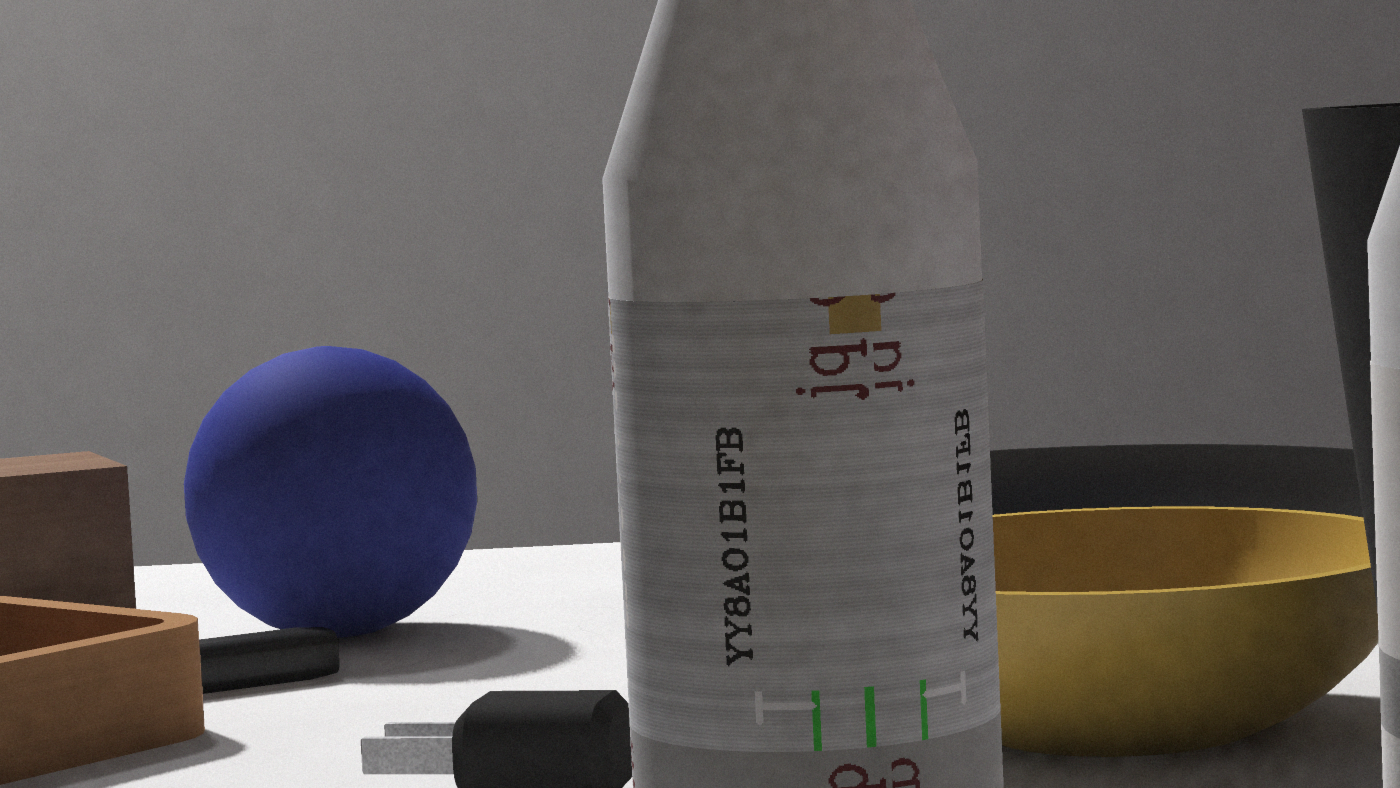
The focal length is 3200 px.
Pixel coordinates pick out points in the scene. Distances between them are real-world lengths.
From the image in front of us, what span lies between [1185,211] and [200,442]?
3.054 m

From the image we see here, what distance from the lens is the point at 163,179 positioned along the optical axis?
344.9 cm

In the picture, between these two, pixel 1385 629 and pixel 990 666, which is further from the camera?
pixel 990 666

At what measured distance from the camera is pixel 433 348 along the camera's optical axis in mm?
3524

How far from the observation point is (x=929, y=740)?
0.404 metres

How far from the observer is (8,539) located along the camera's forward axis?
0.752 m

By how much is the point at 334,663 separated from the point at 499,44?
287.0 centimetres

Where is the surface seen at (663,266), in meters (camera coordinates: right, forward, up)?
(-0.005, 0.401, 0.016)

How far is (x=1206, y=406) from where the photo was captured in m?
3.714

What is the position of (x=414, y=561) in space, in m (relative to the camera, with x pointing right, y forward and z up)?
(-0.064, 0.713, -0.037)

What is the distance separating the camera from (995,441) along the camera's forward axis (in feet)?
12.024

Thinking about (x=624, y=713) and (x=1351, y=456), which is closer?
(x=624, y=713)

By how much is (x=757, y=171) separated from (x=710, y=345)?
0.074 feet

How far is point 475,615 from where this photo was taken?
0.759 metres

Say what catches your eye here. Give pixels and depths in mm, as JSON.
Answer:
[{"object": "bowl", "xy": [1176, 638], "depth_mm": 532}]

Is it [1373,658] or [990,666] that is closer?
[990,666]

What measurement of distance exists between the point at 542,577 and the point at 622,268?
1.355ft

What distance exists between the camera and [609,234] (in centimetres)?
41.3
